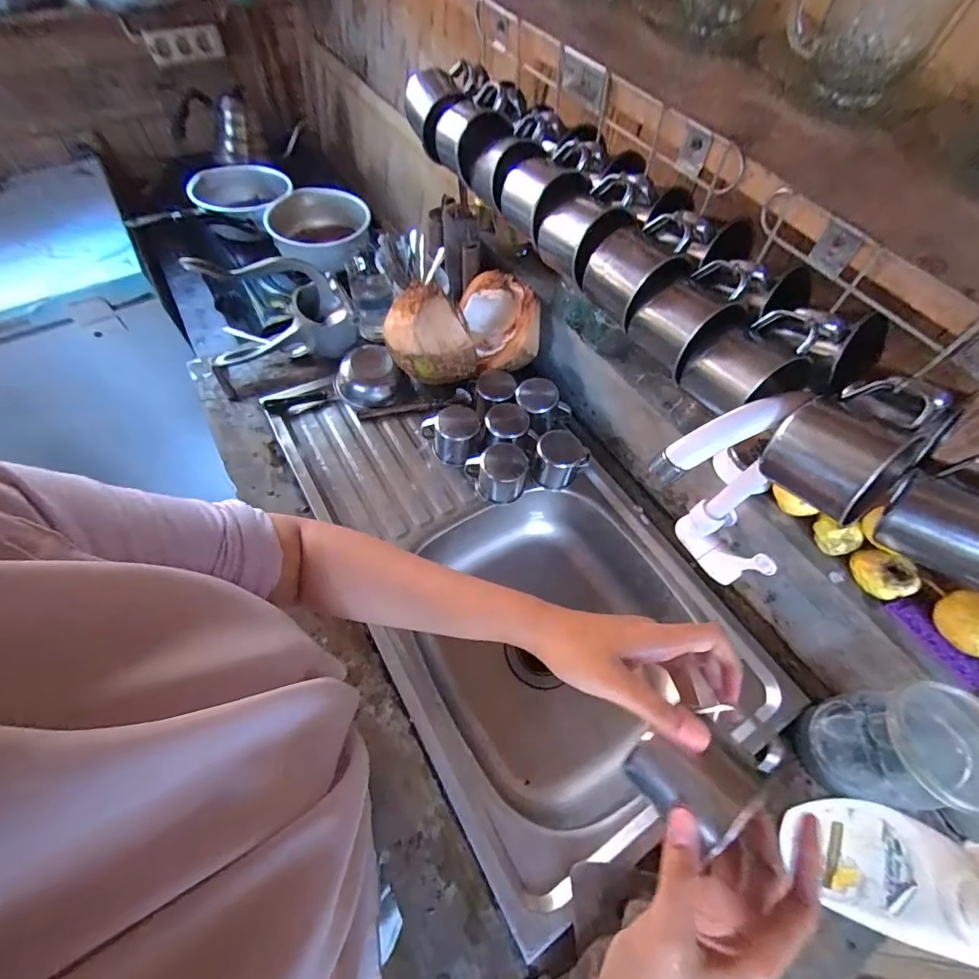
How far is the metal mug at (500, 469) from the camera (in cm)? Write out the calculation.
Edges: (464, 468), (529, 468)
True size ≈ 9.4 cm
Size in pixels = 529 − 464 = 65 px
Focal length ≈ 450 px
Distance = focal length × true size / size in pixels = 450 × 9.4 / 65 = 65.1 cm
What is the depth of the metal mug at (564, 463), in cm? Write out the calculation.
Edges: (559, 429), (559, 489)
True size ≈ 8.9 cm
Size in pixels = 489 − 429 = 60 px
Distance = focal length × true size / size in pixels = 450 × 8.9 / 60 = 66.8 cm
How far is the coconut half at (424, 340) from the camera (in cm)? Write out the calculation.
Edges: (410, 284), (459, 381)
True size ≈ 16.2 cm
Size in pixels = √((459 − 410)² + (381 − 284)²) = 109 px
Distance = focal length × true size / size in pixels = 450 × 16.2 / 109 = 66.9 cm
